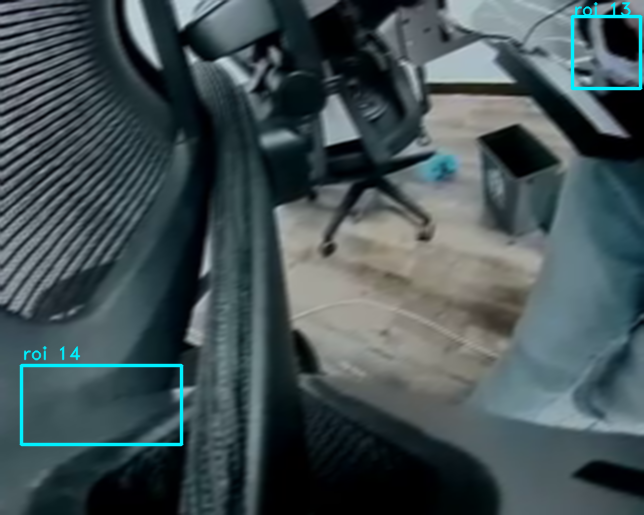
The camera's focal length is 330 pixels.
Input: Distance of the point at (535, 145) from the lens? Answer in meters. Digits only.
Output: 1.044
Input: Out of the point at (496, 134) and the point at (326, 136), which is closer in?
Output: point at (326, 136)
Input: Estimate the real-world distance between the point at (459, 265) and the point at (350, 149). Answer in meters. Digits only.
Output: 0.572
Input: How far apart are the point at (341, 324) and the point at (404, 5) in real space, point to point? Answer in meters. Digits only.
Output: 1.072
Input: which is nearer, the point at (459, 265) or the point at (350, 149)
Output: point at (350, 149)
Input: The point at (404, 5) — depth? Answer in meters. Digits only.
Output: 0.172
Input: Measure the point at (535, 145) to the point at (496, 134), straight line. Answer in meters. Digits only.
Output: 0.142
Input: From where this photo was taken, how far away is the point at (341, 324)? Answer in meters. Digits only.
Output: 1.172
